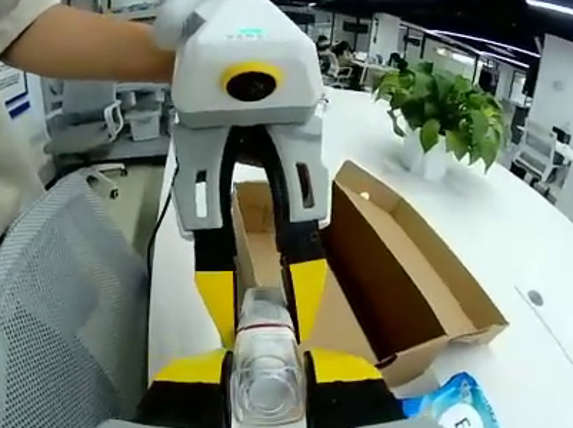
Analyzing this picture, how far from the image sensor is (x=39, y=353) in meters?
0.170

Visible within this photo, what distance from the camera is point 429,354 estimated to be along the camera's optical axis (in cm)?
22.9

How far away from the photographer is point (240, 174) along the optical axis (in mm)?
637

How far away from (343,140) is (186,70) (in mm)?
830

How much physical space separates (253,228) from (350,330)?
0.213 meters

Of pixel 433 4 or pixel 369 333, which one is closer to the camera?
pixel 369 333

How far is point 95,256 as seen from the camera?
0.290 m

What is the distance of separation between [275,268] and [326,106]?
3.316 ft

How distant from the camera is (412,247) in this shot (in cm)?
44.8

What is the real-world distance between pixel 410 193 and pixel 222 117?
0.594 metres

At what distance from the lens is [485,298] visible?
13.18 inches

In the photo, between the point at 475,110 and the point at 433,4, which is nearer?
the point at 475,110

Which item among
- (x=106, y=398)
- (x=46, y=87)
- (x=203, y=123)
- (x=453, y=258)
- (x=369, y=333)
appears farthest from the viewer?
(x=46, y=87)

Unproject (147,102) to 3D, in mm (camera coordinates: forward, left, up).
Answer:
(2798, 1453, 1205)

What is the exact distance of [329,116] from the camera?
114.7 cm

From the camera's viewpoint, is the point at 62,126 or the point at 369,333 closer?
the point at 369,333

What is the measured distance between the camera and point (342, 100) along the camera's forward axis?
1479 millimetres

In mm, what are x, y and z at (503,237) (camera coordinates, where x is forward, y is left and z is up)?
(536, -480, -48)

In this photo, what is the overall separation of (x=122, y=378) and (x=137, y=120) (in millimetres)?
2702

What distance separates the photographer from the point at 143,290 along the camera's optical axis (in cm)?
36.0

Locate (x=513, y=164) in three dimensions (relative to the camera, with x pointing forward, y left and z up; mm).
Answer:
(2764, -2677, 589)

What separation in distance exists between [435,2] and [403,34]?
3.933 ft

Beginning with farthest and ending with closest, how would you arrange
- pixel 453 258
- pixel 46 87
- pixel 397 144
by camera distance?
pixel 46 87 → pixel 397 144 → pixel 453 258
